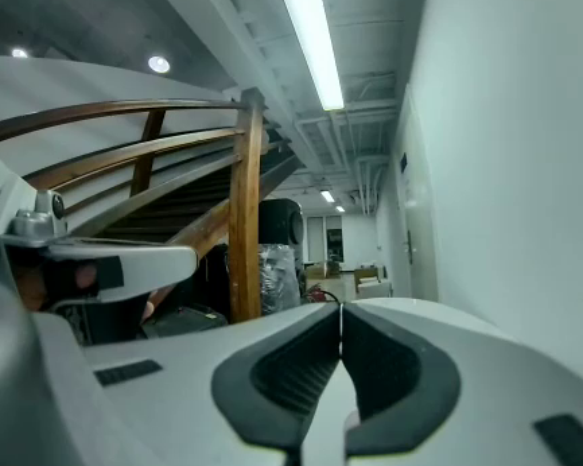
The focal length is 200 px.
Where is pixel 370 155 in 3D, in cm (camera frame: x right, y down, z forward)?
(101.7, -101.5, 238.9)

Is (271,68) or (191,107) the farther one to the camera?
(271,68)

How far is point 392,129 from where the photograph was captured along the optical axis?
172.9cm

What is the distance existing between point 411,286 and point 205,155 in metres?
3.06

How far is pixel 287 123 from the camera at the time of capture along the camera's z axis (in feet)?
6.21

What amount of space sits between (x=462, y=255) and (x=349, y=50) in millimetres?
1587

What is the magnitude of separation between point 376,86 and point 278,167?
4.224 feet

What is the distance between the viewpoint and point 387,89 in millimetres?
1457

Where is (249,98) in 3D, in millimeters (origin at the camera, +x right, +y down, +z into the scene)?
(-363, -1001, 1384)

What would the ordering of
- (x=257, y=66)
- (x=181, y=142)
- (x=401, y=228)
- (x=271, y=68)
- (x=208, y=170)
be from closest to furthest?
(x=181, y=142) < (x=208, y=170) < (x=257, y=66) < (x=271, y=68) < (x=401, y=228)

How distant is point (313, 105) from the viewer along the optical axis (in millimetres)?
1854

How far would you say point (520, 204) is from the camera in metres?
0.29

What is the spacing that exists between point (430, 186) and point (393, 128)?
1.09 metres

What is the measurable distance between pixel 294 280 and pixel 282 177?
1101 millimetres

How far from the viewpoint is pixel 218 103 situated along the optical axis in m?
1.08

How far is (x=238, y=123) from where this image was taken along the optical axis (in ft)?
4.56

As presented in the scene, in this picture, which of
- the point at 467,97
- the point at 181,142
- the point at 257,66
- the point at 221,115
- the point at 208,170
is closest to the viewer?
the point at 467,97

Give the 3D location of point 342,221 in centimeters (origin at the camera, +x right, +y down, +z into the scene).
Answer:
(110.3, -23.9, 432.8)

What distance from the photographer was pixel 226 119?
3.09m

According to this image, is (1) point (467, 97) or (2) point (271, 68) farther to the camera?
(2) point (271, 68)

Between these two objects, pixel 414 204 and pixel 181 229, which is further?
pixel 414 204

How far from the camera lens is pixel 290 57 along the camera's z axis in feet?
4.14

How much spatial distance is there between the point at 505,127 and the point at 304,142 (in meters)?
2.19
